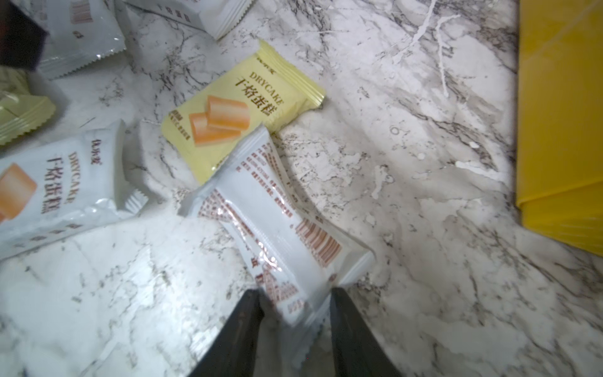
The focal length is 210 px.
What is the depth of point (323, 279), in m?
0.090
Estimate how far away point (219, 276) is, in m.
0.104
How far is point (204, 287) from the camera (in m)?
0.102
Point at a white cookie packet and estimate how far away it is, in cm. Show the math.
Pixel: (302, 258)
Opposite edges: (214, 173), (328, 306)
Apparent size = sqrt((328 - 214)^2 + (306 - 173)^2) = 175 px
Physical size ≈ 7.5 cm
Distance from the camera = focal length * physical size / apparent size = 210 * 7.5 / 175 = 9.0 cm
